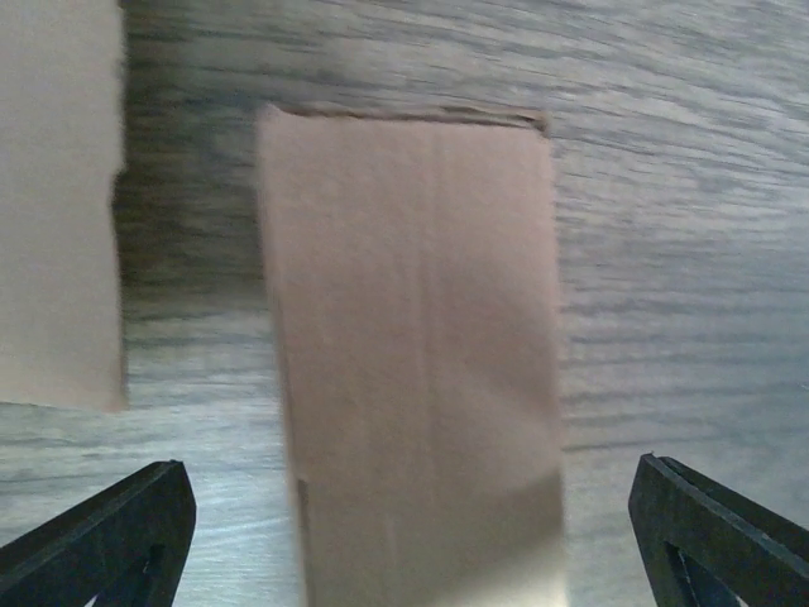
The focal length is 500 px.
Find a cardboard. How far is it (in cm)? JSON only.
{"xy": [408, 220], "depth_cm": 8.0}
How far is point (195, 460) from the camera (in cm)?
16.3
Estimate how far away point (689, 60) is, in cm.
20.5
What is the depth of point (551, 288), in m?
0.090
